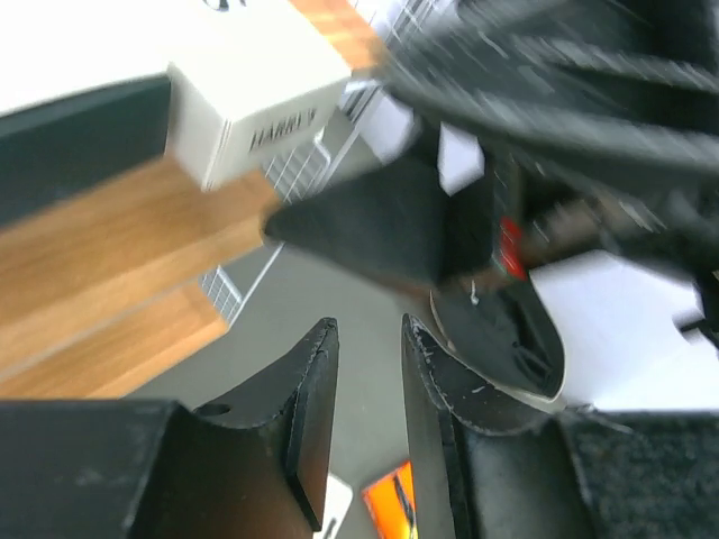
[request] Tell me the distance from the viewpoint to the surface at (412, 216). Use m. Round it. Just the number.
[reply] 0.20
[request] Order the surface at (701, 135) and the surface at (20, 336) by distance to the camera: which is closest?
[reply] surface at (701, 135)
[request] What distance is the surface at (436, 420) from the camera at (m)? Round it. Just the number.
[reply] 0.07
